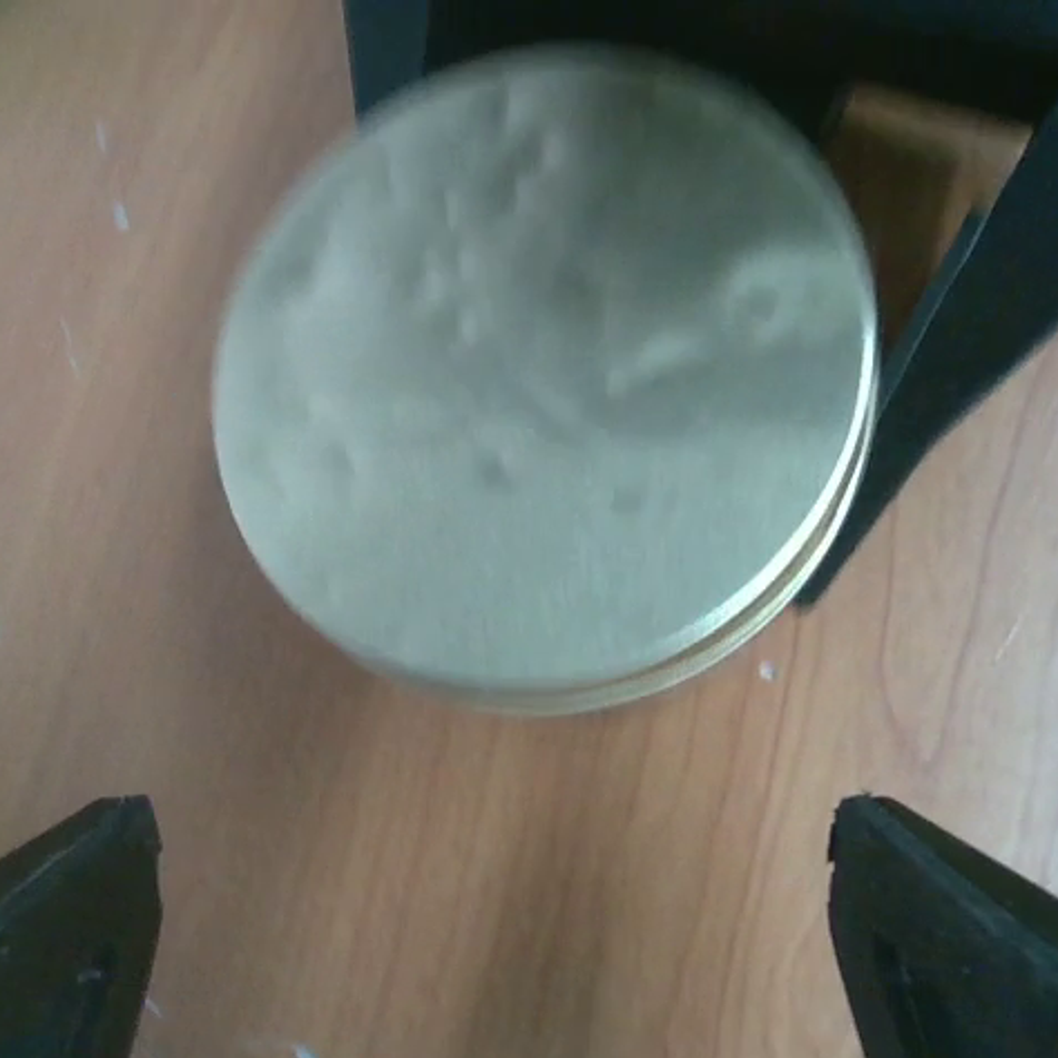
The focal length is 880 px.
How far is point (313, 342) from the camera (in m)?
0.113
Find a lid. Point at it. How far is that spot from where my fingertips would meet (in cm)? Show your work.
Where the fingertips would meet: pixel (495, 854), depth ~ 9.5 cm
Lid: pixel (545, 369), depth ~ 10.4 cm
Forward = object depth - fingertip depth = 10.4 - 9.5 = 0.9 cm
Right of the fingertips ~ 0.6 cm
Down from the fingertips ~ -5.5 cm
Total distance = sqrt(forward**2 + right**2 + down**2) = sqrt(0.9**2 + 0.6**2 + (-5.5)**2) = 5.6 cm
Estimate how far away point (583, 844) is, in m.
0.159
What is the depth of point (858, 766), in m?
0.151
